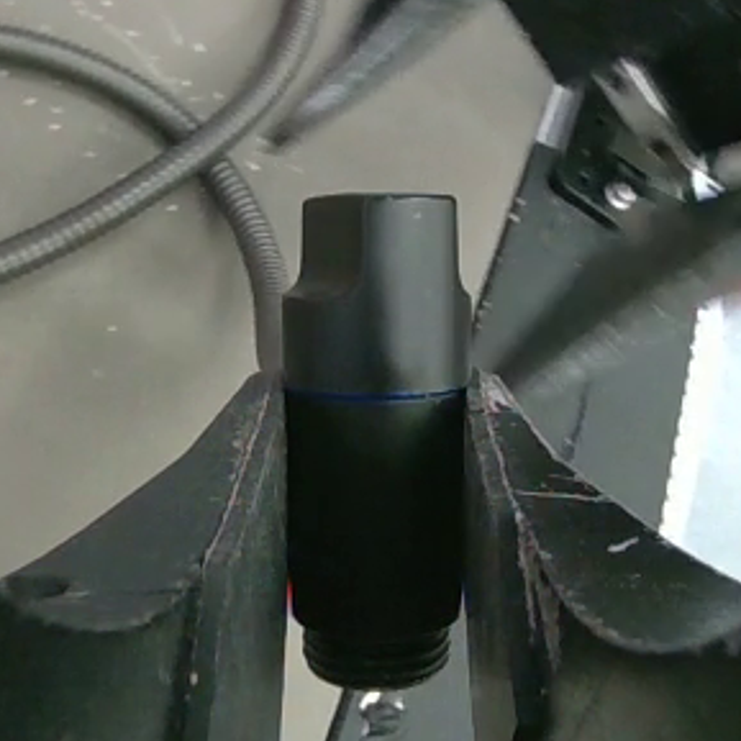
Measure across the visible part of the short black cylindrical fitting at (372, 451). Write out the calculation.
Physical span ≈ 6.3 cm
Opposite edges: (364, 688), (381, 196)
Apparent span = √((381 - 364)² + (688 - 196)²) = 492 px
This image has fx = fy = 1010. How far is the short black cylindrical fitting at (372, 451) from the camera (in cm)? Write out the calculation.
Depth = focal length × physical span / apparent span = 1010 × 6.3 / 492 = 12.9 cm
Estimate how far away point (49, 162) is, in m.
0.364
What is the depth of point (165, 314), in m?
0.366
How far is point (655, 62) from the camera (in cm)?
23.7
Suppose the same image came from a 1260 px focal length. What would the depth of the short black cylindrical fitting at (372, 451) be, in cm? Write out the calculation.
Depth = focal length × physical span / apparent span = 1260 × 6.3 / 492 = 16.1 cm
